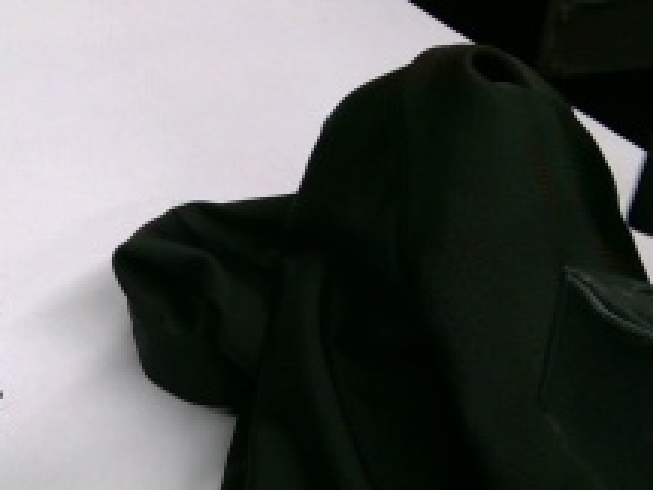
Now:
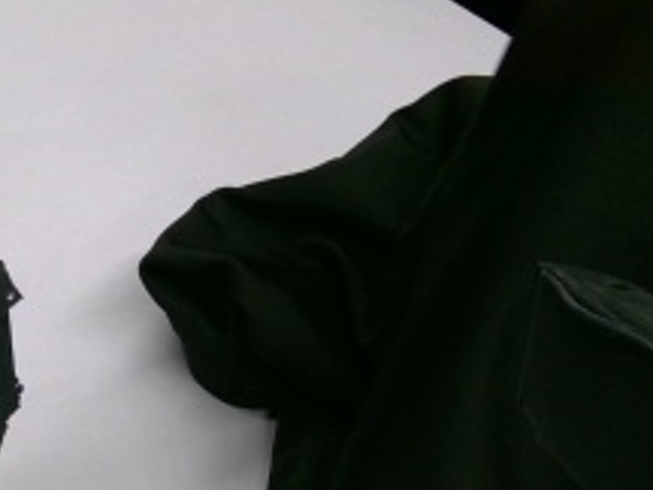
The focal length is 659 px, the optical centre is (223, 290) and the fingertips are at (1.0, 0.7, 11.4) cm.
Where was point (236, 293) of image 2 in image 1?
[210, 289]
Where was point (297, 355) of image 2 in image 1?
[256, 357]
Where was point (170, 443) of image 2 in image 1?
[131, 448]
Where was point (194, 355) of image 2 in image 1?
[154, 358]
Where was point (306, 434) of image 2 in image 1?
[256, 442]
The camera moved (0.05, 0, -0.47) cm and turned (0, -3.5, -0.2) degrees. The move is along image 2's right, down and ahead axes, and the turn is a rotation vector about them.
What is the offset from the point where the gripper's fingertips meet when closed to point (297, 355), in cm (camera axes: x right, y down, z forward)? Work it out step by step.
In image 1: (256, 357)
Lens distortion: small
Without the rotation = (256, 357) rotated by (0, 3.5, 0.2) degrees = (296, 358)
Parallax in y = 358 - 355 = 3 px, too small to triangulate
Depth: about 19.1 cm
Right of the camera = (x - centre x) * depth / focal length = (297 - 223) * 19.1 / 659 = 2.1 cm
Down from the camera = (y - centre y) * depth / focal length = (355 - 290) * 19.1 / 659 = 1.9 cm
From the fingertips = (right, down, depth) - fingertips = (2.1, 1.9, 19.1) - (1.0, 0.7, 11.4) = (1.1, 1.2, 7.7) cm
Between the fingers? no
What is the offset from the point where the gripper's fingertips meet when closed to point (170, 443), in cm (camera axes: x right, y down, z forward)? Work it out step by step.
In image 1: (131, 448)
Lens distortion: small
Without the rotation = (131, 448) rotated by (0, 3.5, 0.2) degrees = (171, 447)
Parallax in y = 447 - 443 = 4 px, too small to triangulate
Depth: about 19.5 cm
Right of the camera = (x - centre x) * depth / focal length = (170 - 223) * 19.5 / 659 = -1.6 cm
Down from the camera = (y - centre y) * depth / focal length = (443 - 290) * 19.5 / 659 = 4.5 cm
From the fingertips = (right, down, depth) - fingertips = (-1.6, 4.5, 19.5) - (1.0, 0.7, 11.4) = (-2.6, 3.8, 8.1) cm
Between the fingers? no
